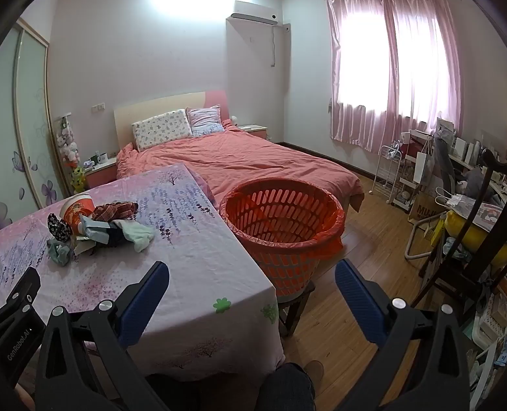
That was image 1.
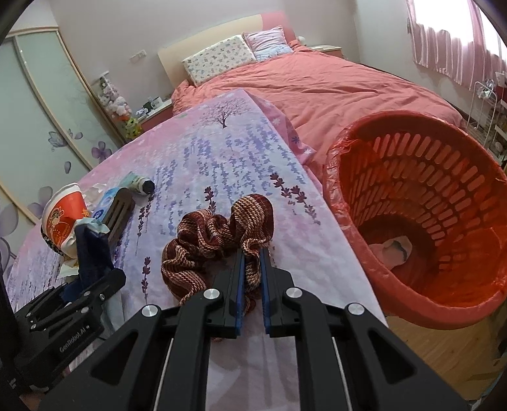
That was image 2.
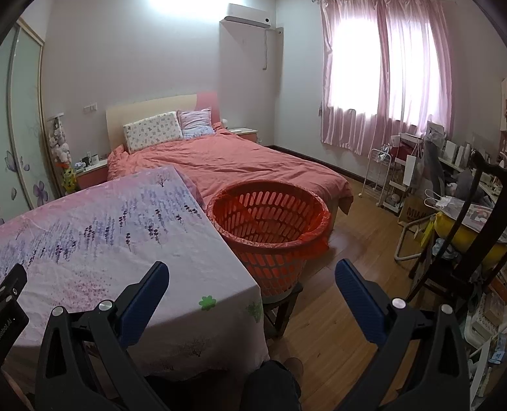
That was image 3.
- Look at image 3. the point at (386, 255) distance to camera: 1.24 m.
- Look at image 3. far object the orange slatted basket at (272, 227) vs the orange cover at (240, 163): The orange cover.
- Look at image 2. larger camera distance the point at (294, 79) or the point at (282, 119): The point at (294, 79).
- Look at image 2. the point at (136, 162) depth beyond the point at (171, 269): 0.20 m.
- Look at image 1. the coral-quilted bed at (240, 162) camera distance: 1.40 m.
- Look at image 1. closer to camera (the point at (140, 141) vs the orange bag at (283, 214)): The orange bag at (283, 214).
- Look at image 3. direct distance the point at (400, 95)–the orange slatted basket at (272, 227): 2.14 m.
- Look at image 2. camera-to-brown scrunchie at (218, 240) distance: 0.13 m.
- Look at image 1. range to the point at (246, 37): 2.19 m.
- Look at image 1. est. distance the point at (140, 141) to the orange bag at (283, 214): 1.96 m.
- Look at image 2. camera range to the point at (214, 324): 0.06 m.
